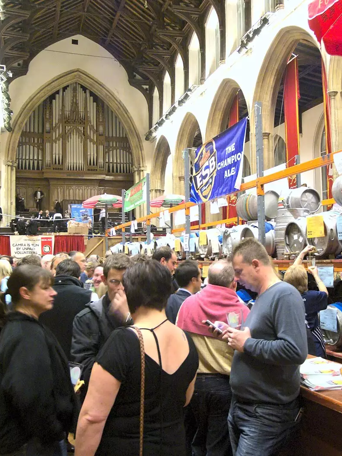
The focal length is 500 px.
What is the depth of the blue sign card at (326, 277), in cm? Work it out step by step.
Endpoints: (326, 265), (327, 287)
Physical size: about 15.4 cm
Apparent size = sqrt((327 - 326)^2 + (287 - 265)^2) = 22 px
Depth = focal length * physical size / apparent size = 500 * 15.4 / 22 = 350.0 cm
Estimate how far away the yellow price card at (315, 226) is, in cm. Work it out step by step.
Endpoints: (315, 215), (315, 237)
Physical size: about 16.5 cm
Apparent size = 237 - 215 = 22 px
Depth = focal length * physical size / apparent size = 500 * 16.5 / 22 = 375.0 cm
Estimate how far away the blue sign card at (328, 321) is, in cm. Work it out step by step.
Endpoints: (328, 307), (328, 330)
Physical size: about 16.3 cm
Apparent size = 330 - 307 = 23 px
Depth = focal length * physical size / apparent size = 500 * 16.3 / 23 = 354.3 cm
